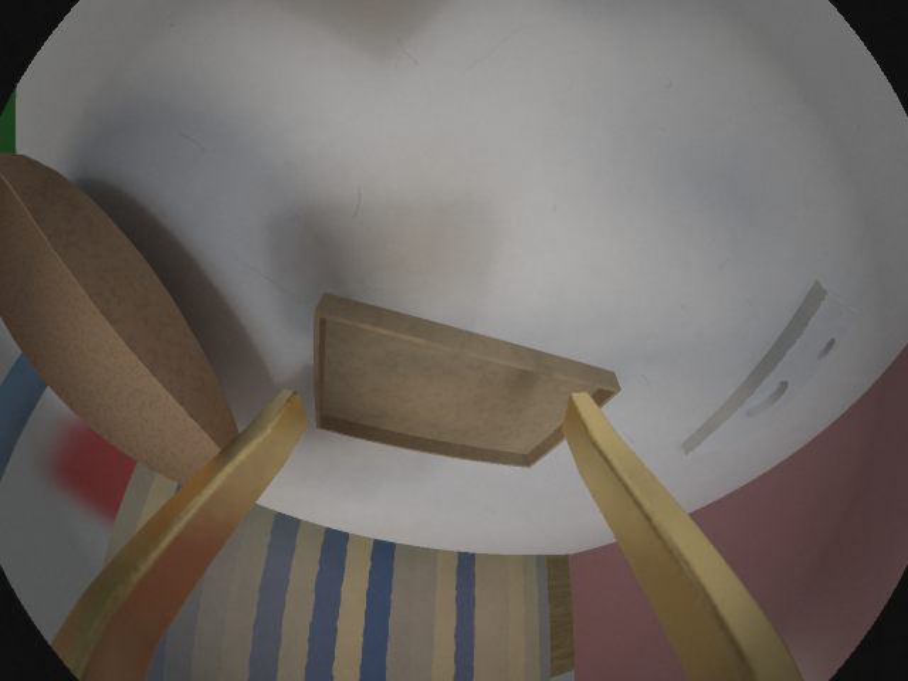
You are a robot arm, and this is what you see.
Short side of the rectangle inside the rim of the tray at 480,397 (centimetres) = 7.6
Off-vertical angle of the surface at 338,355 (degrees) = 90
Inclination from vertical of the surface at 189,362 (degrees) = 35
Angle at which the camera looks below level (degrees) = 46
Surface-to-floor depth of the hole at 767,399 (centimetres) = 0.7
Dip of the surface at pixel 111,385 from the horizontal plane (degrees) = 36
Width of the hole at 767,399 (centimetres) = 3.8
